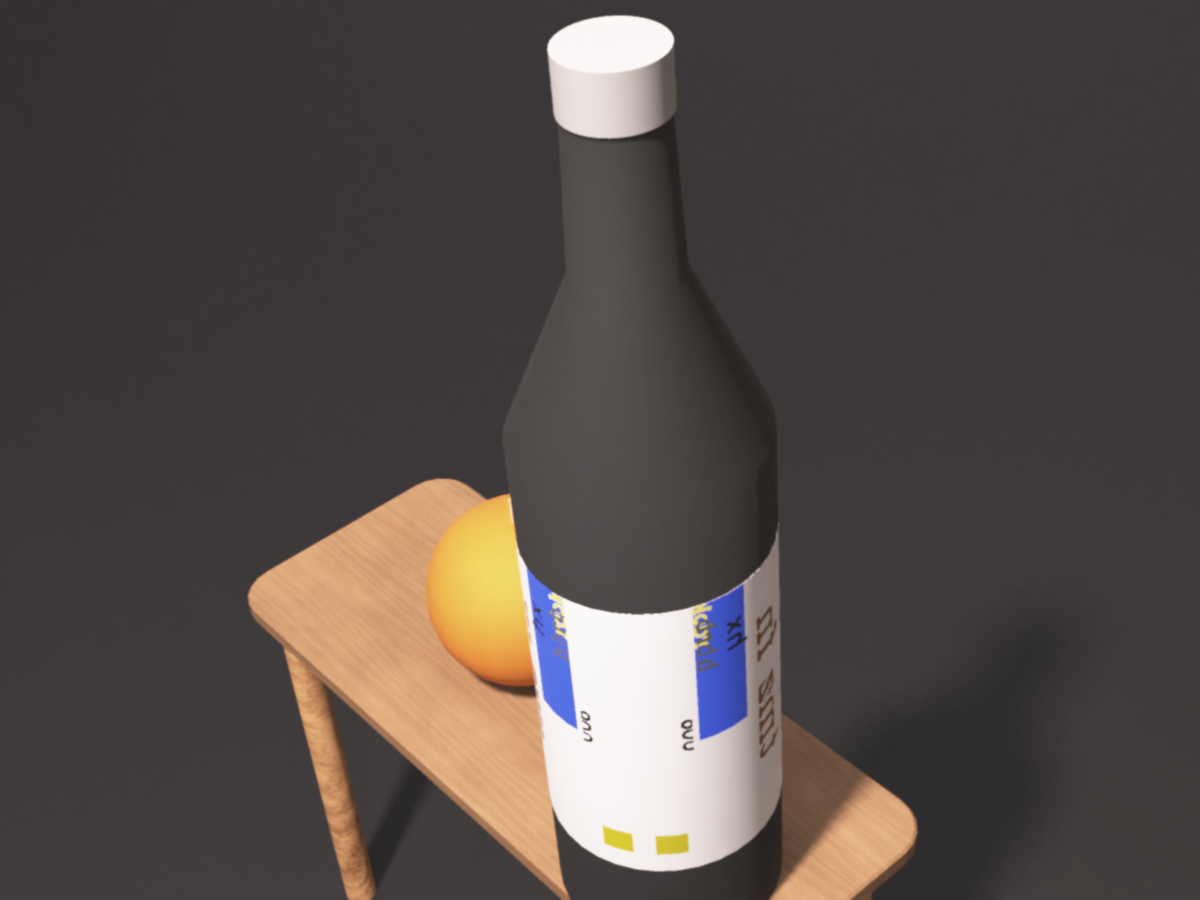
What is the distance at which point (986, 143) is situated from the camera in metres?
1.333

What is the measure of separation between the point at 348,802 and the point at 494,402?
385 mm

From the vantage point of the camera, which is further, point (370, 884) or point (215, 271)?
point (215, 271)

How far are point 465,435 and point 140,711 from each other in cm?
27.0

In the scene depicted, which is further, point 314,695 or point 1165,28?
point 1165,28

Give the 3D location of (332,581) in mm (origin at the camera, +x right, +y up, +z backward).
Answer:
(-109, -54, -736)

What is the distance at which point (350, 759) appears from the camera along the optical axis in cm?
90.1

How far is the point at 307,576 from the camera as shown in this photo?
0.740m

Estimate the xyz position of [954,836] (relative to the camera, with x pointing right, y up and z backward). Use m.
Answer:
(0.165, -0.180, -0.836)

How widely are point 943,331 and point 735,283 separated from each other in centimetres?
14.7

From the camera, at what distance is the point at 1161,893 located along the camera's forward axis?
803 millimetres

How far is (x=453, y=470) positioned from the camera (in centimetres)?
107.6

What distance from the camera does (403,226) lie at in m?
1.301

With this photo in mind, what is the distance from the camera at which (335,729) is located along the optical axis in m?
0.765

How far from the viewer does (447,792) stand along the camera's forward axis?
0.650 meters

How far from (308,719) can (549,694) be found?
0.248 m

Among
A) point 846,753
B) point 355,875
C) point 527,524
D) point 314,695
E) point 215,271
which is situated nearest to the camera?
point 527,524
